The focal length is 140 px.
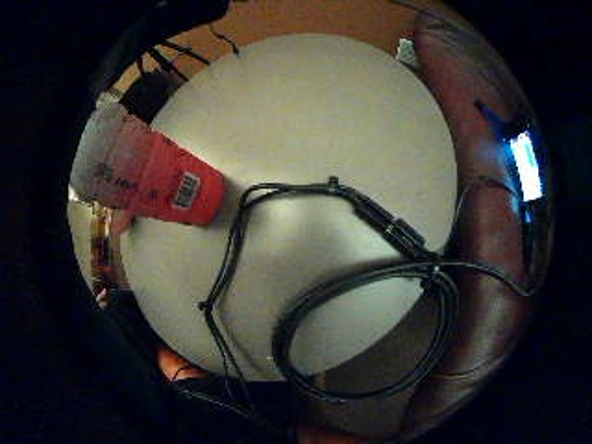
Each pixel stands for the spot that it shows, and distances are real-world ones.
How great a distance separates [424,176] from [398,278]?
0.100 meters

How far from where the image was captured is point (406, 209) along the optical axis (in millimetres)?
104

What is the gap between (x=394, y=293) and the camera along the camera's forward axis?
90 millimetres

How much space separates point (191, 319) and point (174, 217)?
14.0 centimetres

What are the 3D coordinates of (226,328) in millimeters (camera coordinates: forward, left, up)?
(114, 82, -127)

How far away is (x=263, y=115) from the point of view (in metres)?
0.160

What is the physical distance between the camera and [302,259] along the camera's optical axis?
114 millimetres

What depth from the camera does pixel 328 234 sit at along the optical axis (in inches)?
4.52

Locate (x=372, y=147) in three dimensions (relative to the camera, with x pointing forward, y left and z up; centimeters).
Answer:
(12.2, -7.3, 6.7)

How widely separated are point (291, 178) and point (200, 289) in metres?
0.162

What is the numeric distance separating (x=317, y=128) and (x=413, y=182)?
0.114 m

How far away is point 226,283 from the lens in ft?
0.408

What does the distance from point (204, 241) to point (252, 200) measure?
75mm

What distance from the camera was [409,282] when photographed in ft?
0.295

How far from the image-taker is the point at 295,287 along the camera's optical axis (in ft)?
0.366

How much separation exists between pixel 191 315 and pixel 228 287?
3.49 inches

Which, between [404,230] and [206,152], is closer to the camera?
[404,230]

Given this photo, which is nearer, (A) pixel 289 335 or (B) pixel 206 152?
(A) pixel 289 335

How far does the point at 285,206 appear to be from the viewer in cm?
12.9

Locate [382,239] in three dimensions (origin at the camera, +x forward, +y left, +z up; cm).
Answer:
(10.6, -6.8, -2.2)
